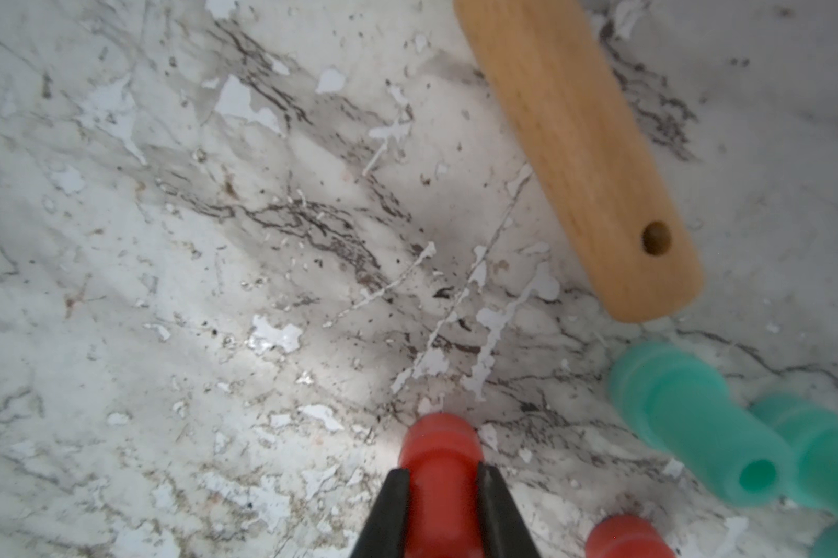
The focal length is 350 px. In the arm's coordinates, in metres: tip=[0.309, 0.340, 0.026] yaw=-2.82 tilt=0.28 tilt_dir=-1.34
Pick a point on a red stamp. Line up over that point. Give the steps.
Red stamp: at (439, 528)
Going straight down, the gripper lands at: (436, 491)
Gap right in the image ≈ 0.000 m
Gap up in the image ≈ 0.007 m, ignoring height (the point only appears below the landing spot because of the viewpoint)
Image right, in the arm's axes = (cos(yaw), sin(yaw)) = (cos(-2.82), sin(-2.82)) = (-0.949, -0.316)
Image up, in the arm's axes = (-sin(yaw), cos(yaw)) = (0.316, -0.949)
Move = gap right × image right + gap up × image up = 0.000 × (-0.949, -0.316) + 0.007 × (0.316, -0.949) = (0.002, -0.007) m
New position = tip + move = (0.309, 0.340) + (0.002, -0.007) = (0.311, 0.333) m
Distance to move = √(0.002² + (-0.007)²) = 0.007 m
Lined up before the move (within 0.02 m)? 0.007 < 0.02, so yes
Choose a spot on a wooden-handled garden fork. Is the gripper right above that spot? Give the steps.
Wooden-handled garden fork: at (582, 142)
Going straight down, the gripper lands at: (436, 491)
Gap right in the image ≈ 0.028 m
Gap up in the image ≈ 0.082 m
Image right, in the arm's axes = (cos(yaw), sin(yaw)) = (cos(-2.82), sin(-2.82)) = (-0.949, -0.316)
Image up, in the arm's axes = (-sin(yaw), cos(yaw)) = (0.316, -0.949)
Move = gap right × image right + gap up × image up = 0.028 × (-0.949, -0.316) + 0.082 × (0.316, -0.949) = (-0.001, -0.087) m
New position = tip + move = (0.309, 0.340) + (-0.001, -0.087) = (0.308, 0.253) m
Distance to move = √((-0.001)² + (-0.087)²) = 0.087 m
Lined up (within 0.02 m)? 0.087 ≥ 0.02, so no
